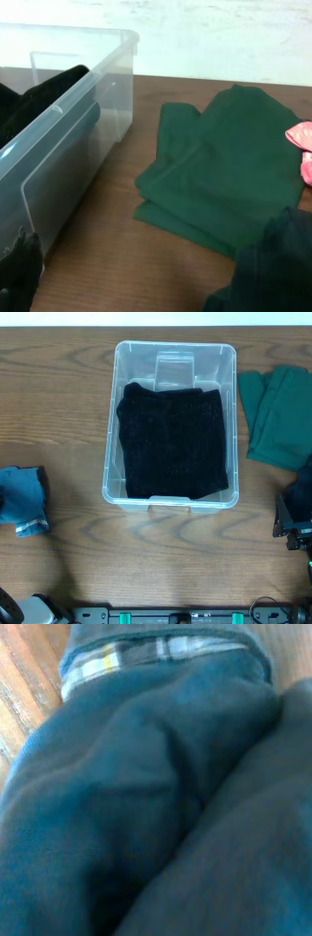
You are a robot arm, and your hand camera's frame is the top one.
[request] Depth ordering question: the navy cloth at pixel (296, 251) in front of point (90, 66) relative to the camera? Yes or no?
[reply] Yes
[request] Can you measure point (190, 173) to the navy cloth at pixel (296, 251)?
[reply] Best guess: 13.5 cm.
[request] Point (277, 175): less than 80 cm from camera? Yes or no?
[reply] Yes
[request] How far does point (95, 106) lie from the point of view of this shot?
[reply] The depth is 31.7 cm.
